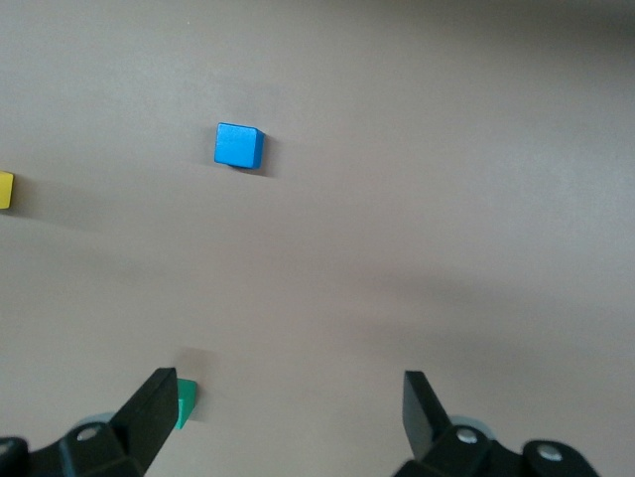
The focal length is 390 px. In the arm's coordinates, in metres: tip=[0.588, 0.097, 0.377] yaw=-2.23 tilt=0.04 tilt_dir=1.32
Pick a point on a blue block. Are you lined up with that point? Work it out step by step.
Blue block: pixel (237, 145)
Where the gripper would land: (320, 246)
Offset right in the image ≈ -0.101 m
Offset up in the image ≈ 0.135 m
Image right, in the arm's axes = (cos(yaw), sin(yaw)) = (cos(-2.23), sin(-2.23)) = (-0.612, -0.790)
Image up, in the arm's axes = (-sin(yaw), cos(yaw)) = (0.790, -0.612)
Move = offset right × image right + offset up × image up = -0.101 × (-0.612, -0.790) + 0.135 × (0.790, -0.612) = (0.168, -0.003) m
Target = tip + move = (0.588, 0.097) + (0.168, -0.003) = (0.756, 0.094) m
Distance to move = √(0.168² + (-0.003)²) = 0.168 m
Lined up (within 0.02 m)? 0.168 ≥ 0.02, so no
